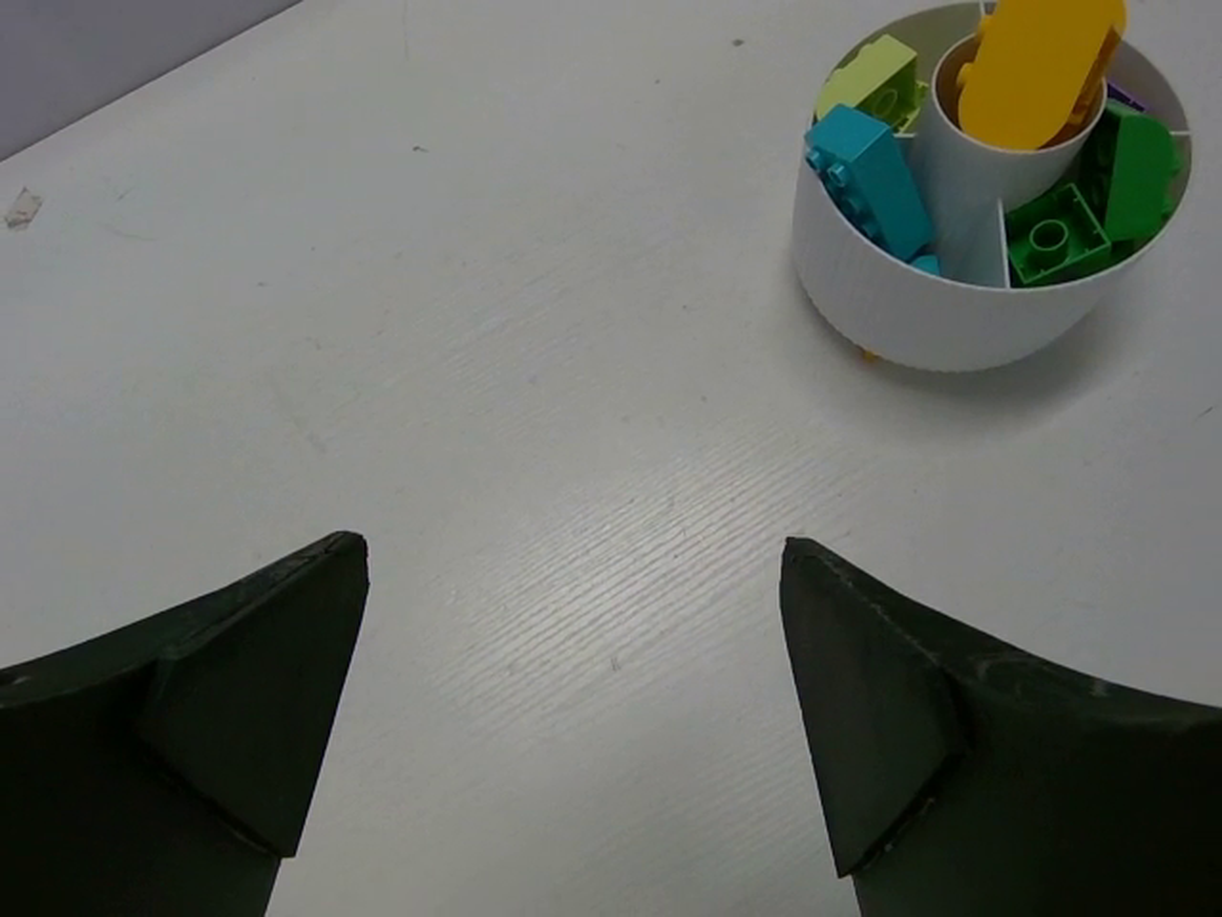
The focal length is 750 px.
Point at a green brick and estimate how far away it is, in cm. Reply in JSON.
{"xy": [1058, 243], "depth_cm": 28.7}
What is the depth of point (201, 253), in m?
0.454
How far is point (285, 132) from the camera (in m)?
0.478
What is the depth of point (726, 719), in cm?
33.1
